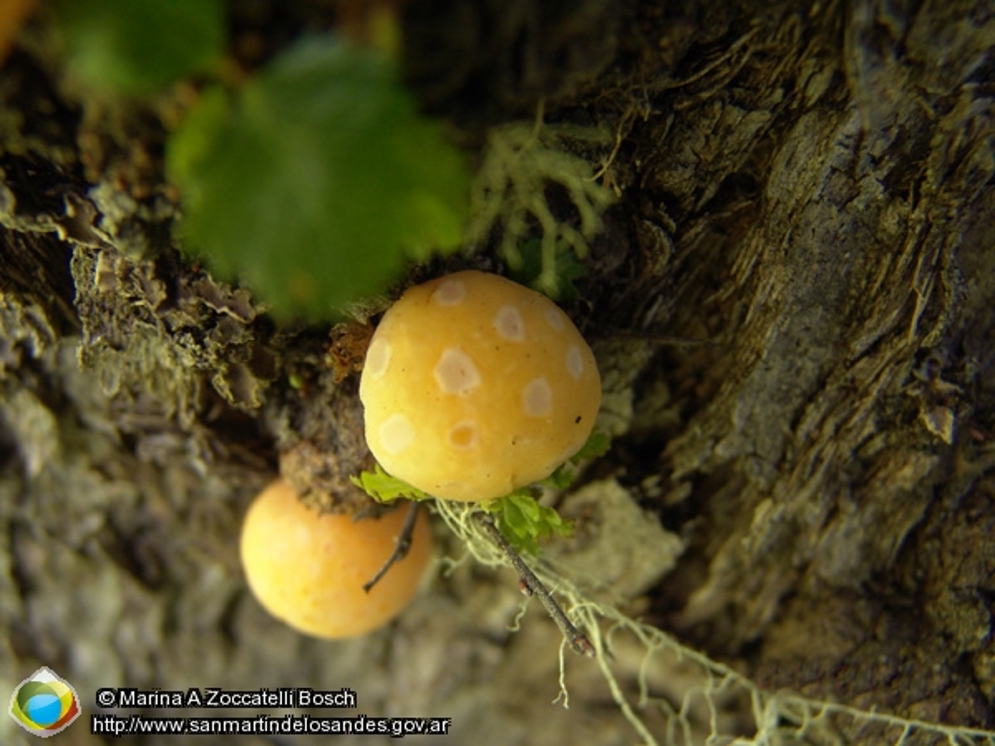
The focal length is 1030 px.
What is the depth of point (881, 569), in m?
0.139
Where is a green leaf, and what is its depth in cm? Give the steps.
Pixel: (317, 179)
Opposite edges: (171, 173), (466, 186)
Apparent span = sqrt((466 - 171)^2 + (186 - 173)^2) = 295 px
Actual span ≈ 2.3 cm
Depth = focal length * actual span / apparent span = 1030 * 2.3 / 295 = 8.0 cm
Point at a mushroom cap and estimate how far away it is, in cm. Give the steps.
Pixel: (476, 387)
Opposite edges: (364, 402), (597, 372)
Apparent span = sqrt((597 - 364)^2 + (402 - 372)^2) = 235 px
Actual span ≈ 2.4 cm
Depth = focal length * actual span / apparent span = 1030 * 2.4 / 235 = 10.5 cm
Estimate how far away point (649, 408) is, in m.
0.136
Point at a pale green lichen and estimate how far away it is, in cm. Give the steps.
Pixel: (528, 198)
Opposite edges: (503, 126), (556, 287)
Apparent span = sqrt((556 - 503)^2 + (287 - 126)^2) = 169 px
Actual span ≈ 1.8 cm
Depth = focal length * actual span / apparent span = 1030 * 1.8 / 169 = 11.0 cm
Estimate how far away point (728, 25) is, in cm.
9.9
